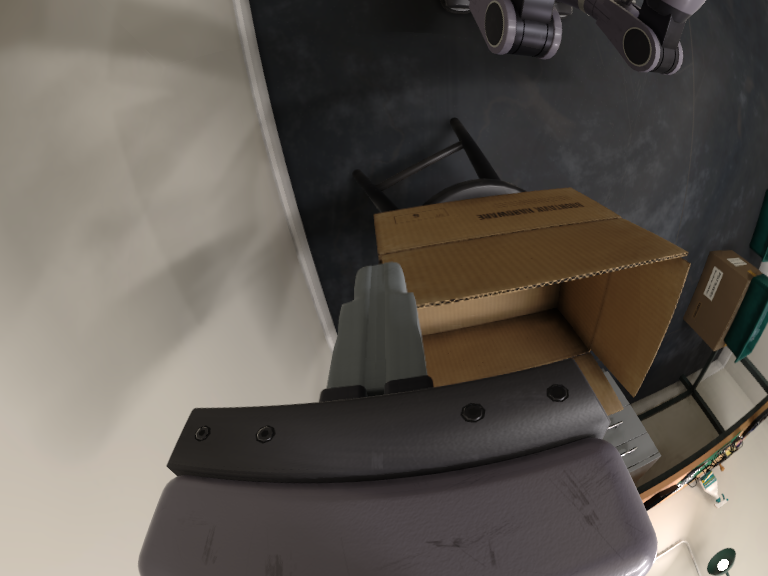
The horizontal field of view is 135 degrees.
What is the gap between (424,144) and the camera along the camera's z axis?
0.830 meters

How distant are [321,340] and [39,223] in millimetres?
865

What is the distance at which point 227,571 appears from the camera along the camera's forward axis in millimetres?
34

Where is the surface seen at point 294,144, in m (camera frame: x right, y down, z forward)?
(-0.243, -0.389, 0.804)

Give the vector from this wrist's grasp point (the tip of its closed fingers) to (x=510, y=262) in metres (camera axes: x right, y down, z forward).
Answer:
(0.115, -0.024, 0.127)

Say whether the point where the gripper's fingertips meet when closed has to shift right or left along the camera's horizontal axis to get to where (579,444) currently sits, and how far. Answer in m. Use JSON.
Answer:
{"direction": "right", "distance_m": 0.034}

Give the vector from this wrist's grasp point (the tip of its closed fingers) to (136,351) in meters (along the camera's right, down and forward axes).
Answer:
(-0.233, 0.059, 0.088)

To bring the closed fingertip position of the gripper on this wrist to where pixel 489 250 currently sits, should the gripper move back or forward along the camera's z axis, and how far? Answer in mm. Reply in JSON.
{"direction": "forward", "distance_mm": 160}

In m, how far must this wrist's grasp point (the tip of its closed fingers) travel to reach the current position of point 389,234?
0.249

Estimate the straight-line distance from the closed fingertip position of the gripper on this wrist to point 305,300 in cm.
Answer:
76.3

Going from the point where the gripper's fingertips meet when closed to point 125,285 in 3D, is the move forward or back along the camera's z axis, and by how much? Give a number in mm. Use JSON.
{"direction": "forward", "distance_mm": 87}

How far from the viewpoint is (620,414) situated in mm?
1165

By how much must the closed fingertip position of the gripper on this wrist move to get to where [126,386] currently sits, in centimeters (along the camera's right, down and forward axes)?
(-22.9, 8.7, 6.4)

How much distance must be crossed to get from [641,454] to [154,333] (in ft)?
5.436

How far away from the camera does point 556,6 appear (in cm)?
56.3

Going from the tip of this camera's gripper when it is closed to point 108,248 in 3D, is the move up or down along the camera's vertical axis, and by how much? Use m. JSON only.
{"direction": "up", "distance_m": 0.037}

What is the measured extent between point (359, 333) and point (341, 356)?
0.036 ft

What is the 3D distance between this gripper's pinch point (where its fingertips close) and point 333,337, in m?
0.971

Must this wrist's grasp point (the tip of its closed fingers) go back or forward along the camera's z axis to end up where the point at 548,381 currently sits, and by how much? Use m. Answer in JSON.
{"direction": "back", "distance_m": 0.094}

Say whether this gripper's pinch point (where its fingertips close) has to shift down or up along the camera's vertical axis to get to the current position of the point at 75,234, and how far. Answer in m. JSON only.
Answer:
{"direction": "up", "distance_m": 0.045}
